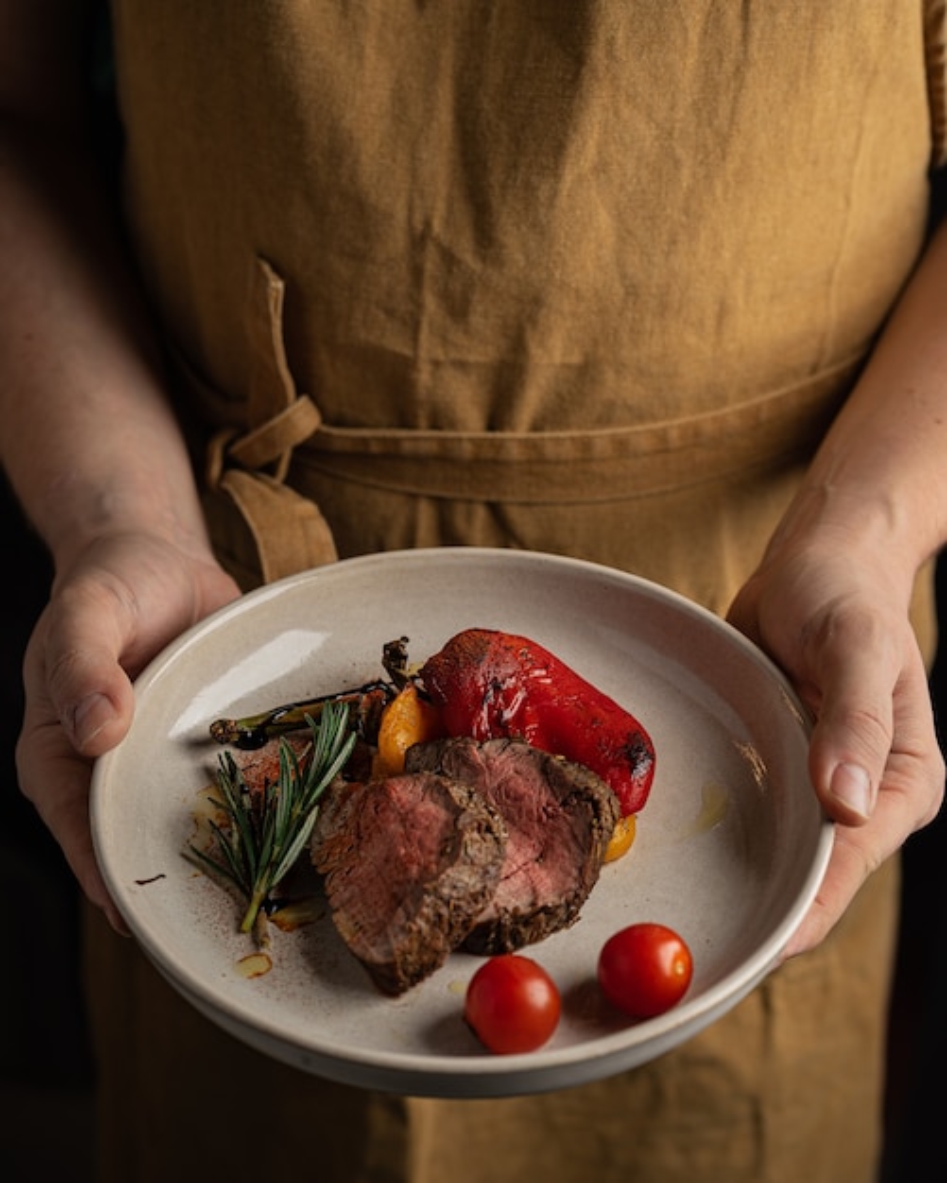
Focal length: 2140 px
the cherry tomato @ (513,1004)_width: 0.029m
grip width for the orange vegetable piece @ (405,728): 0.021m
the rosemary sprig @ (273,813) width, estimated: 0.036m
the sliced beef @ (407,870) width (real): 0.061m
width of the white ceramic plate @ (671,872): 0.243m
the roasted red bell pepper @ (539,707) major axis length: 0.085m
